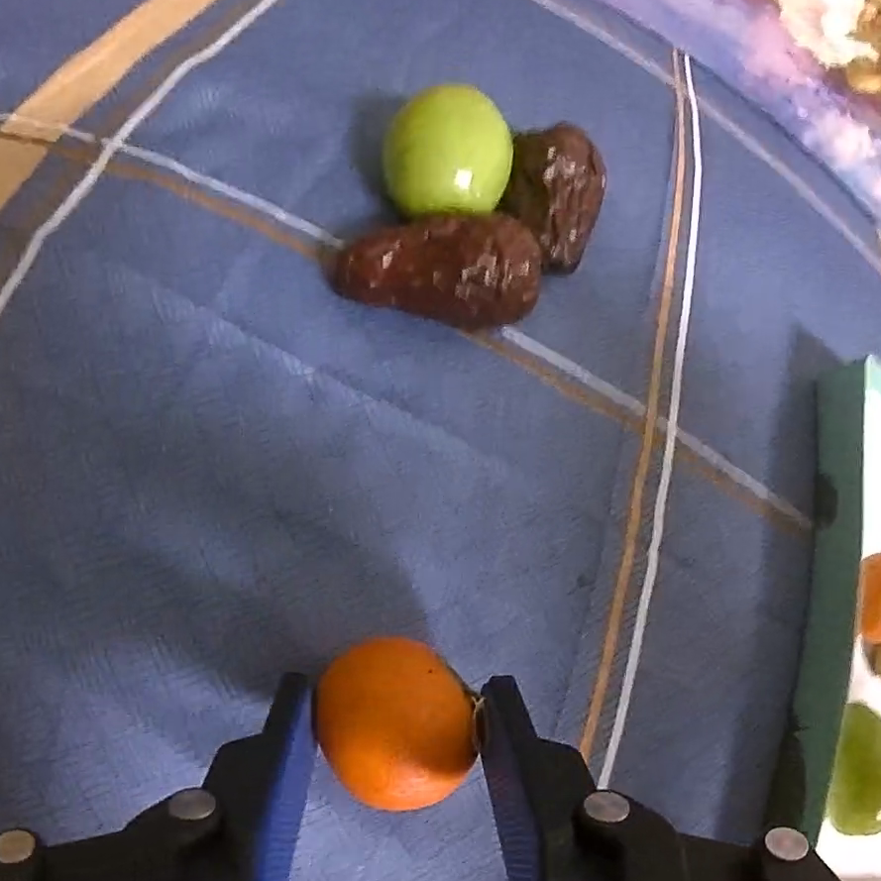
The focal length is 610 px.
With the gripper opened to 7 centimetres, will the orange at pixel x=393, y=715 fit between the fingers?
yes

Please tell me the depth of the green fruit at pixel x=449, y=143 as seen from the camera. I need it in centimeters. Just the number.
14.6

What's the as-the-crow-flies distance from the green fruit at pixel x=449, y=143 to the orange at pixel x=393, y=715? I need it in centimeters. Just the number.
14.9

